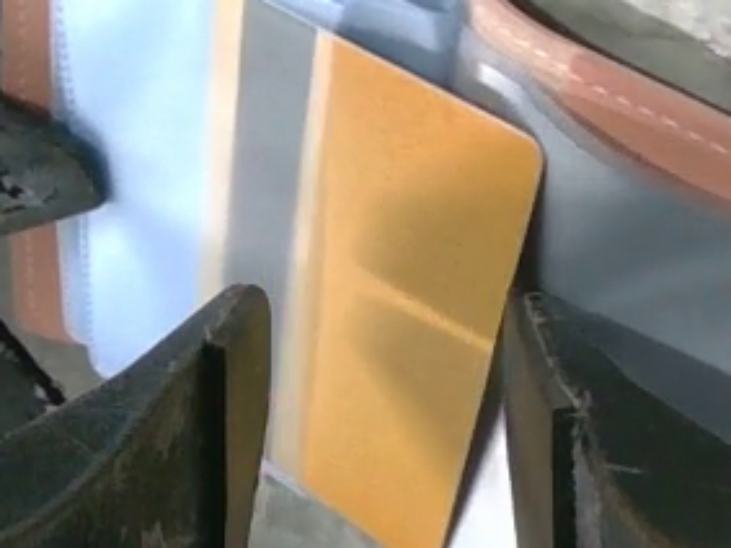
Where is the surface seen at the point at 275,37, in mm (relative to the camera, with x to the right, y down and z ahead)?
(-12, -33, 154)

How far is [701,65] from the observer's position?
4.78 inches

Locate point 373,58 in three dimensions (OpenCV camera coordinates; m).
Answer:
(0.001, -0.028, 0.145)

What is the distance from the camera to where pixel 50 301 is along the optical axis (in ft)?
0.695

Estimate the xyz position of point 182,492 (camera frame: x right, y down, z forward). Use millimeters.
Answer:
(-16, 19, 102)

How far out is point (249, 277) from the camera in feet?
0.592

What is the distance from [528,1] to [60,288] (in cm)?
11.0

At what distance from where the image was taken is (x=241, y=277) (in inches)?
7.15

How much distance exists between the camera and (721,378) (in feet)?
0.424

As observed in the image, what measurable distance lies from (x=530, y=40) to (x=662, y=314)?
3.7 centimetres

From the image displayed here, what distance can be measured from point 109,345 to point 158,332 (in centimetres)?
1.5

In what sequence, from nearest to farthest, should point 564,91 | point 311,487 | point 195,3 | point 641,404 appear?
point 641,404
point 564,91
point 195,3
point 311,487

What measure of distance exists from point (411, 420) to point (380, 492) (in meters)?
0.018

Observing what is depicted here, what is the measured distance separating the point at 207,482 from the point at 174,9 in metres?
0.077

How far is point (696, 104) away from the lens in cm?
12.3

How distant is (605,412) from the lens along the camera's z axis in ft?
0.320

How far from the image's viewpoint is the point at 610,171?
0.131 meters

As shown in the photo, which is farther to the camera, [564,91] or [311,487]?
[311,487]

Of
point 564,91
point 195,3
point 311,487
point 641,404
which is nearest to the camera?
point 641,404

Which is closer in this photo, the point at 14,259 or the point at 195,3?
the point at 195,3

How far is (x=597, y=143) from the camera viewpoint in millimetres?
131
